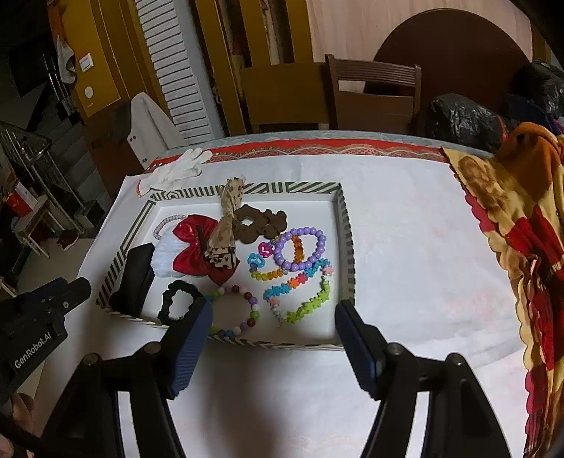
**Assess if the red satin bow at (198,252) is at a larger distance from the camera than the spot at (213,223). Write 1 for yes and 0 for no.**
0

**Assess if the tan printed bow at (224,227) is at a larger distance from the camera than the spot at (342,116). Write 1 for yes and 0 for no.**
0

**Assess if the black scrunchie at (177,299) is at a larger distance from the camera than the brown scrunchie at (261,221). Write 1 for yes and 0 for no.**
0

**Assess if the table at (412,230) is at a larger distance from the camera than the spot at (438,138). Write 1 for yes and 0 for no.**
0

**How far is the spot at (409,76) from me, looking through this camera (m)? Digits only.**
0.631

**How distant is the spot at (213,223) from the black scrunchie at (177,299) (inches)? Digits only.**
4.8

